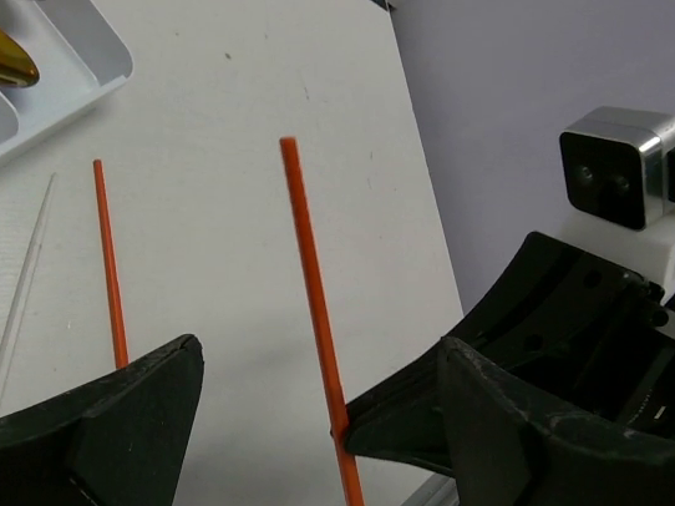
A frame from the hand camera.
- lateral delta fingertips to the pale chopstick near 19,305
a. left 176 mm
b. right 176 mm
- a. left 176 mm
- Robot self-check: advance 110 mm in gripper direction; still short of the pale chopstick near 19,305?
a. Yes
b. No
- b. No
